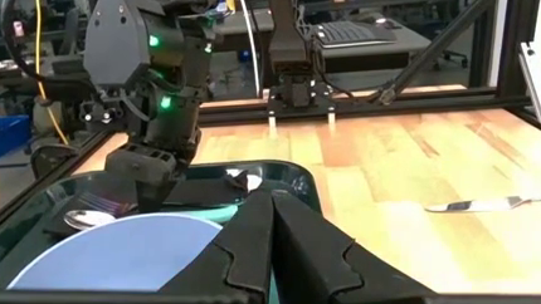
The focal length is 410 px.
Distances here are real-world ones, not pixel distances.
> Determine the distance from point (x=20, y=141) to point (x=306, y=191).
3811mm
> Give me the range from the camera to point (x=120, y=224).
313mm
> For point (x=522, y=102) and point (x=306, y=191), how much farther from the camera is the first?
249mm
